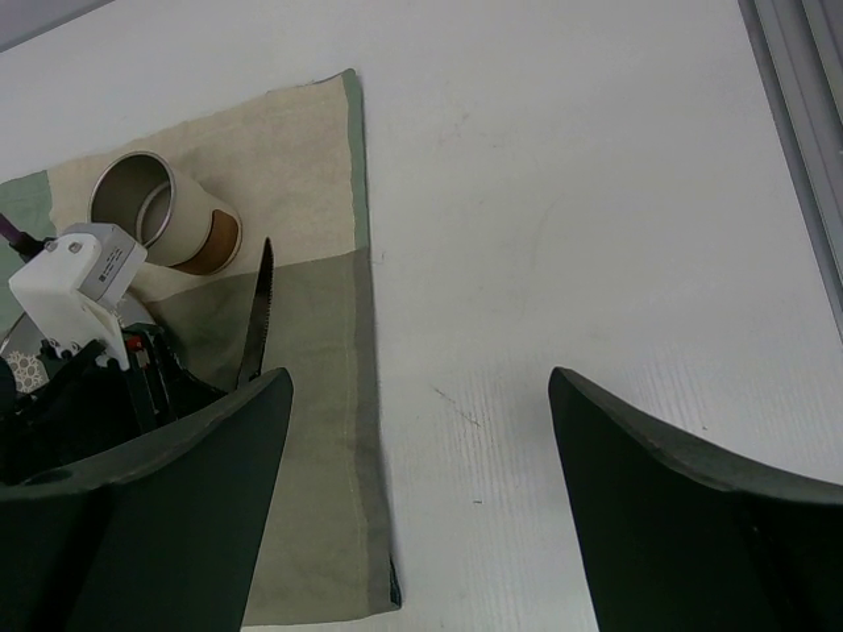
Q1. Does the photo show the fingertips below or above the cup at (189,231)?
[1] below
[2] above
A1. 1

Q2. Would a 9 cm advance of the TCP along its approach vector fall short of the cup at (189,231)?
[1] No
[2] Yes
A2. 2

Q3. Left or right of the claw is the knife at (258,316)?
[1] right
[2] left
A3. 2

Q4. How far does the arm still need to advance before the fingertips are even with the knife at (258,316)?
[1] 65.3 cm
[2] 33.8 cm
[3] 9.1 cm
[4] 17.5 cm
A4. 4

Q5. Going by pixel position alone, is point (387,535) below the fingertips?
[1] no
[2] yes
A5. 2

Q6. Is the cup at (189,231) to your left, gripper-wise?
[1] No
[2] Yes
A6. 2

